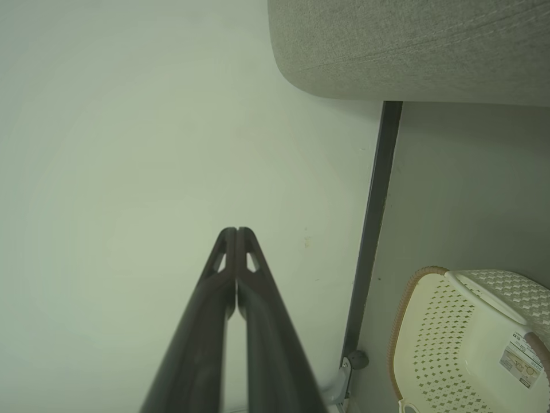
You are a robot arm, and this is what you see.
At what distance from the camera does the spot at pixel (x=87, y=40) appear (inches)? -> I'd estimate 18.5 inches.
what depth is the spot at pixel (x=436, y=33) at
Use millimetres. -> About 186 millimetres.
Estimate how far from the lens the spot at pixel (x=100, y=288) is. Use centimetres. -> About 63.8 centimetres.
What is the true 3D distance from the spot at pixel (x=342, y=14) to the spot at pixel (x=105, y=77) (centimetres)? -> The distance is about 44.4 centimetres.
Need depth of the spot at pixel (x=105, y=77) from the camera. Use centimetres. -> I'd estimate 49.8 centimetres.
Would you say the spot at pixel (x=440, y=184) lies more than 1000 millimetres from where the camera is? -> no
